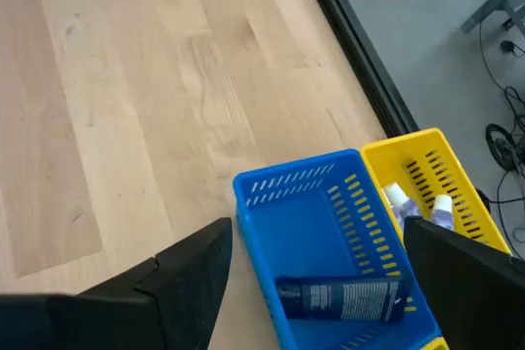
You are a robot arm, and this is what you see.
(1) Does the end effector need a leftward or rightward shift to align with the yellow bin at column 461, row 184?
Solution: My answer: right.
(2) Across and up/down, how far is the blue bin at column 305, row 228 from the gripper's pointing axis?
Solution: Shift 0.005 m right and 0.084 m down.
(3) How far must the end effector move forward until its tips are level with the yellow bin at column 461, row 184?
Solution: The yellow bin at column 461, row 184 is 0.184 m ahead.
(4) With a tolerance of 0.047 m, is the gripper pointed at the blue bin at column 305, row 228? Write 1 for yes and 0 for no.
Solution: 0
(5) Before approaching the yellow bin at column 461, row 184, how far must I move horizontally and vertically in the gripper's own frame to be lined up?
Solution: You'd move 0.157 m right and 0.058 m down.
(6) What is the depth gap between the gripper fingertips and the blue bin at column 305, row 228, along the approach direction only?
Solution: 0.147 m along the approach axis.
